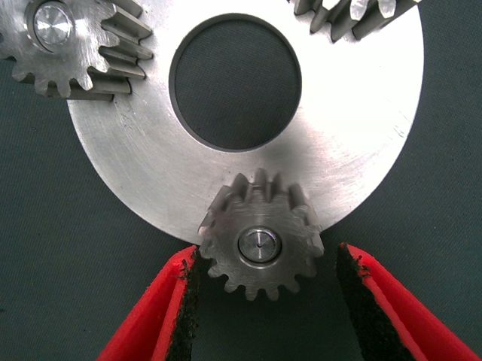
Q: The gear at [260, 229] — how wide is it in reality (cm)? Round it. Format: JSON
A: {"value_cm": 4}
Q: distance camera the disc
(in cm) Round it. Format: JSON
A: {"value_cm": 11}
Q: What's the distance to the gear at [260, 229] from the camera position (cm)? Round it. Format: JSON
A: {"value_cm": 9}
